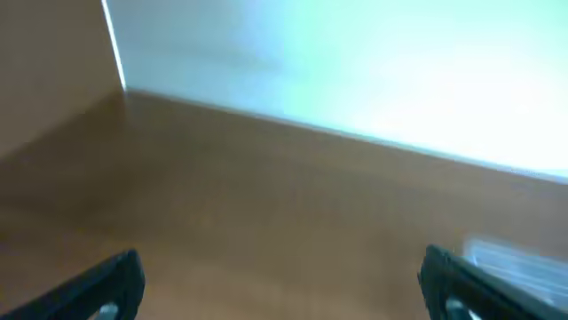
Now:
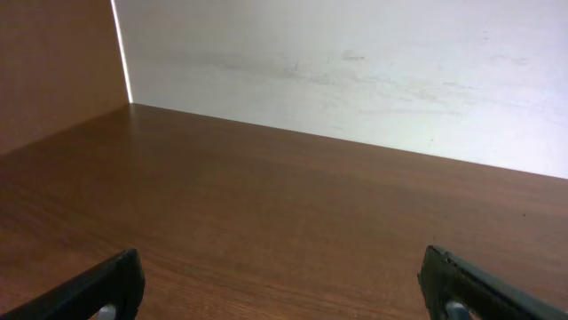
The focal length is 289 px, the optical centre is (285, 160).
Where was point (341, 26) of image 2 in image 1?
[319, 25]
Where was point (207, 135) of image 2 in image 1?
[198, 121]
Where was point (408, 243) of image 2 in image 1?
[362, 222]
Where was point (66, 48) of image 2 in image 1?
[60, 40]
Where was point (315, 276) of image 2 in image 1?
[290, 249]
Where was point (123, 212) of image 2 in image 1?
[137, 199]
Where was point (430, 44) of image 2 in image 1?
[398, 46]
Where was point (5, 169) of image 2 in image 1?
[26, 160]
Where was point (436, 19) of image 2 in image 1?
[403, 24]
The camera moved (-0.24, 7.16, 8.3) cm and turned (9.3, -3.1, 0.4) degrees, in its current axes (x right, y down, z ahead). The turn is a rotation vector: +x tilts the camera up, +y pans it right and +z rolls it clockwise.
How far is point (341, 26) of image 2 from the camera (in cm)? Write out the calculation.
Match in image 1: (319, 25)
Lens distortion: small
With the camera's turn undone = (319, 25) rotated by (-9.3, 3.1, -0.4) degrees = (332, 78)
Shift in y = 78 − 26 = 52 px
Pixels from centre = 78 − 160 = -82 px
Depth = (focal length × move down − pixels from centre × move ahead) ÷ shift = (289 × 7.16 − (-82) × 8.3) ÷ 52 = (2069.24 − (-680.6)) ÷ 52 = 2749.84 ÷ 52 = 52.9 cm
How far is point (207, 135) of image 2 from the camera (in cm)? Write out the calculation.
Match in image 1: (198, 121)
Lens distortion: small
With the camera's turn undone = (198, 121) rotated by (-9.3, 3.1, -0.4) degrees = (215, 169)
Shift in y = 169 − 135 = 34 px
Pixels from centre = 169 − 160 = 9 px
Depth = (focal length × move down − pixels from centre × move ahead) ÷ shift = (289 × 7.16 − 9 × 8.3) ÷ 34 = (2069.24 − 74.7) ÷ 34 = 1994.54 ÷ 34 = 58.7 cm
